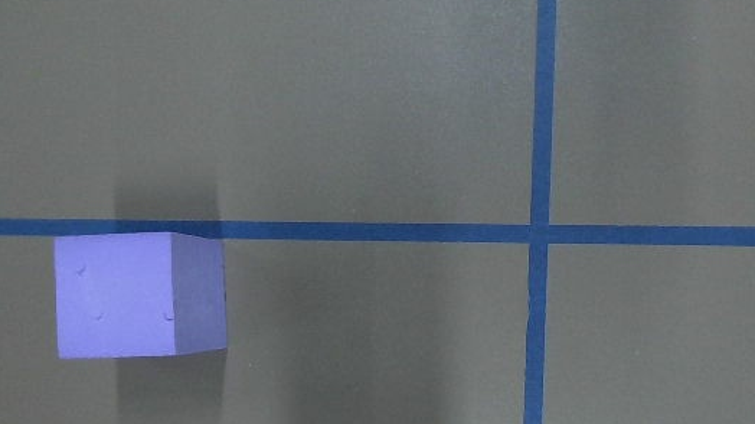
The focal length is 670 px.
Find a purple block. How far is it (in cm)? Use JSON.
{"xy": [137, 294], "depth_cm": 32.3}
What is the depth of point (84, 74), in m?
0.388
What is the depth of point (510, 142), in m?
0.362
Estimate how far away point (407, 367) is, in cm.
36.9
